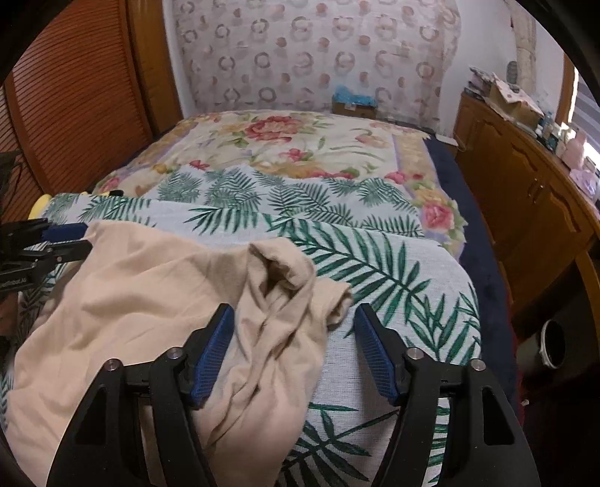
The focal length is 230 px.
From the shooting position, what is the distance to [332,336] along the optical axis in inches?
4.48

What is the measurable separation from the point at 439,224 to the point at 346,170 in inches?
13.13

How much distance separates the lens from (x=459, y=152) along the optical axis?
4.423ft

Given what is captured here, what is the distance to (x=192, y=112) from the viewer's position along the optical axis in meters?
1.765

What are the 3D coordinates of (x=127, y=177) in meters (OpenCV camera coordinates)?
(-0.622, -0.267, 0.674)

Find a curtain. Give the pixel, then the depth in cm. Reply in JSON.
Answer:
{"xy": [300, 56], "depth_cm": 128.0}

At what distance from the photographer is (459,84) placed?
3.509ft

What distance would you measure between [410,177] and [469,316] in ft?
2.247

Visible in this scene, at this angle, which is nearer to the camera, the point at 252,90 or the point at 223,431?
the point at 223,431

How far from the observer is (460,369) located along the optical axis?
0.063 m

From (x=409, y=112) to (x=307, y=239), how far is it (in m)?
1.828

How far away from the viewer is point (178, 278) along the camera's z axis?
5.08 inches

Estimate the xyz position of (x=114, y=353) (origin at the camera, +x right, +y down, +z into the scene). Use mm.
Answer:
(-107, 62, 96)

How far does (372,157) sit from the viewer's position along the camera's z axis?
29.67 inches

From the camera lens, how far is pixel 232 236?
159mm

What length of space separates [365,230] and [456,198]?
2.175ft

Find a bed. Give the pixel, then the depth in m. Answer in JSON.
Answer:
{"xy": [446, 157], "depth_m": 0.790}

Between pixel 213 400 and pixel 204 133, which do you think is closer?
pixel 213 400

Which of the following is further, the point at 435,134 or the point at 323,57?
the point at 435,134
